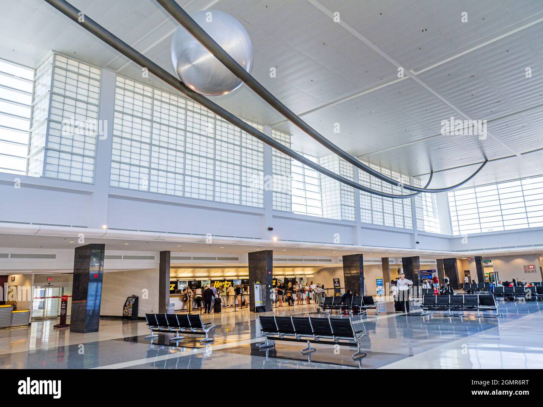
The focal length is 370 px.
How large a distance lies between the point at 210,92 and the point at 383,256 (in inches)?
1481

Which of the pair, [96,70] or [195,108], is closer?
[96,70]

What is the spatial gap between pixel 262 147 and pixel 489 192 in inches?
1381

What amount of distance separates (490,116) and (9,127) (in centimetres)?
2733

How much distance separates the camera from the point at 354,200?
104 ft

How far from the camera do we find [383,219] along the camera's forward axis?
3498 centimetres

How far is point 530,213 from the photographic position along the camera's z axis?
139ft

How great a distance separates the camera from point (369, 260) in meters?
40.2

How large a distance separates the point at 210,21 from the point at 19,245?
721 inches

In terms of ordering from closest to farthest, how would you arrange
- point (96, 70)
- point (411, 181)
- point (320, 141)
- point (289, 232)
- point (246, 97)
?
point (320, 141) → point (96, 70) → point (246, 97) → point (289, 232) → point (411, 181)

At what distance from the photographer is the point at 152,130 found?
64.9 feet

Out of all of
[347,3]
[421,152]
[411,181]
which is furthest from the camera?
[411,181]

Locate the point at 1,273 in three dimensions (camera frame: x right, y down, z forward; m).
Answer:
(-14.21, 3.67, 19.37)

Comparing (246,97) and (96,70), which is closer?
(96,70)

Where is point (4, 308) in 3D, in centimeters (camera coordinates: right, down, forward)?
(-1425, 559, 1964)

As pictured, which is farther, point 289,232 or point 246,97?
point 289,232

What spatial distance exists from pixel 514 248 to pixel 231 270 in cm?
3293

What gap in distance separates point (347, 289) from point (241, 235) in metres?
13.0

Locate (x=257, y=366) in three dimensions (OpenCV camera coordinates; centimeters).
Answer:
(-31, 351, 787)

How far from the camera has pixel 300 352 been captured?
9.54 meters

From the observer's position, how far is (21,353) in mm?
10960

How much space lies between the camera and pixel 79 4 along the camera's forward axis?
13983 millimetres

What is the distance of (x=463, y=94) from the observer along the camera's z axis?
69.7 feet
